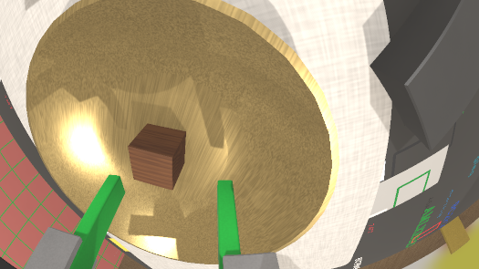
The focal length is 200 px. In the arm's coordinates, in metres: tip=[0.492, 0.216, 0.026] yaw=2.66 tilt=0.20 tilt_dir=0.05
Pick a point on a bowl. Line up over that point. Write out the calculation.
Bowl: at (195, 91)
Where the gripper would land: (170, 181)
Error right in the picture ≈ 0.009 m
Error up in the picture ≈ 0.041 m
Picture right, in the arm's axes = (cos(yaw), sin(yaw)) = (cos(2.66), sin(2.66)) = (-0.886, 0.463)
Picture up, in the arm's axes = (-sin(yaw), cos(yaw)) = (-0.463, -0.886)
Move = error right × picture right + error up × picture up = 0.009 × (-0.886, 0.463) + 0.041 × (-0.463, -0.886) = (-0.027, -0.032) m
New position = tip + move = (0.492, 0.216) + (-0.027, -0.032) = (0.465, 0.184) m
Length of the move = √((-0.027)² + (-0.032)²) = 0.042 m
Lined up to begin with (within 0.02 m)? 0.042 ≥ 0.02, so no
